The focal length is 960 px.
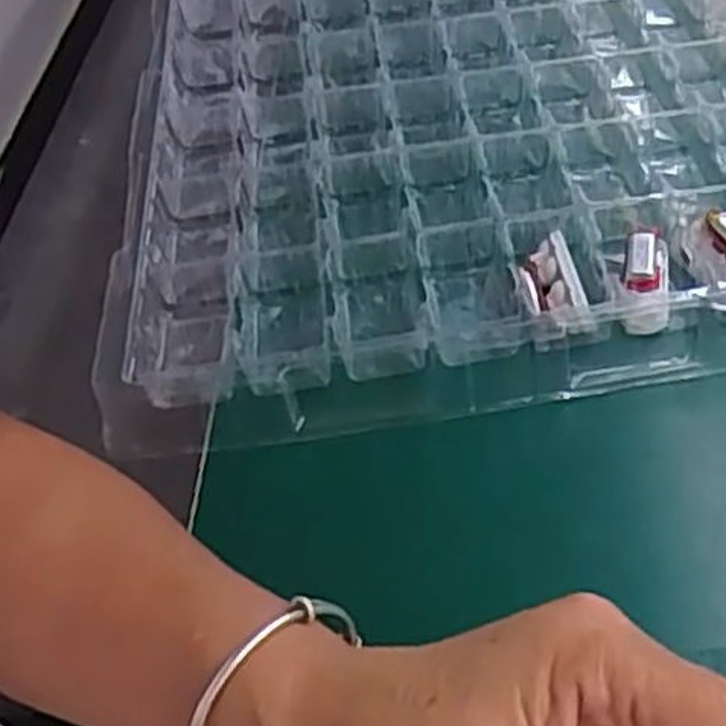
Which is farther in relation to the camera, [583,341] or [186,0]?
[186,0]

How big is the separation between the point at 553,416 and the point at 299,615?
16.4 cm

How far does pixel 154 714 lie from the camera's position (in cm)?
30.5

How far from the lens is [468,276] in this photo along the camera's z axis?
48.2 centimetres

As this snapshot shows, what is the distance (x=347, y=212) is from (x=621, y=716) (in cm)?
36.3

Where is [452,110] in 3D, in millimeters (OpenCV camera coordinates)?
(55, -153, 567)

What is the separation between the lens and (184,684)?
0.953ft

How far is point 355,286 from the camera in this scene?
1.590ft

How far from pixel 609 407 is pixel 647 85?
10.40 inches

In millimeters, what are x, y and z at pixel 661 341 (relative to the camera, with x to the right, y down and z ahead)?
(139, -10, 431)

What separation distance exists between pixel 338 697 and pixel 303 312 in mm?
256

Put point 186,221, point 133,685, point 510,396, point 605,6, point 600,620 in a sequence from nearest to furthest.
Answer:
1. point 600,620
2. point 133,685
3. point 510,396
4. point 186,221
5. point 605,6

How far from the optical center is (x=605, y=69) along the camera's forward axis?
1.854 feet

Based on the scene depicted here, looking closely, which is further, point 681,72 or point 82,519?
point 681,72

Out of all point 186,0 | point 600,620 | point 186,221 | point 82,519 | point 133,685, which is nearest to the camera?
point 600,620

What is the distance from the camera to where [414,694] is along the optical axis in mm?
237

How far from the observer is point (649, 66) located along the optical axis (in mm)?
566

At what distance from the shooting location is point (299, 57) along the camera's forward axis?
62.6cm

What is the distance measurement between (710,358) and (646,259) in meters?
0.055

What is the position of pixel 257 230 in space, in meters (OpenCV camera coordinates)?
(-0.056, -0.074, 0.533)

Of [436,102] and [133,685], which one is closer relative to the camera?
[133,685]

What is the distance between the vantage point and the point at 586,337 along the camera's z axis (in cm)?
43.5

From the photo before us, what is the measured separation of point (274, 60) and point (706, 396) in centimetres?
38.0
